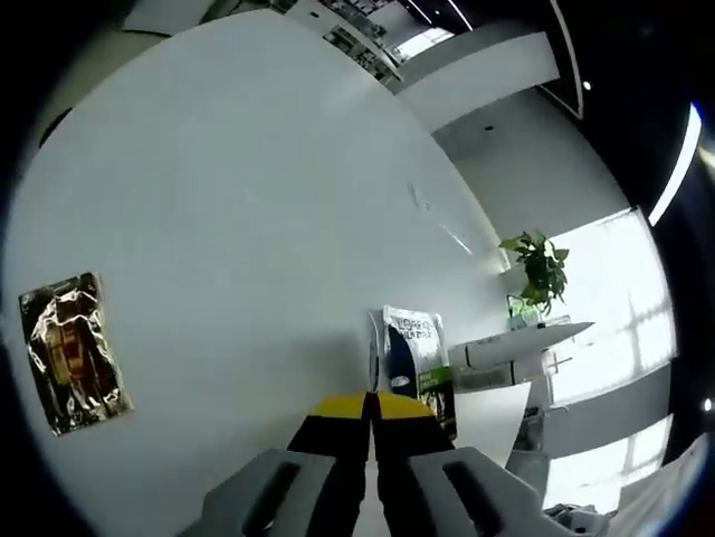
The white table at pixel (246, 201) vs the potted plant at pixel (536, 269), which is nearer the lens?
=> the white table
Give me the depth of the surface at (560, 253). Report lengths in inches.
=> approx. 33.0 inches
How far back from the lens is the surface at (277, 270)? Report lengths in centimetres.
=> approx. 13.0 centimetres
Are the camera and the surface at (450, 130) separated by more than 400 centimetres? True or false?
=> false
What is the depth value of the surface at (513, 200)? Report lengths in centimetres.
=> approx. 212.9 centimetres
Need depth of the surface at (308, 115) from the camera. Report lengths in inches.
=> approx. 8.1 inches
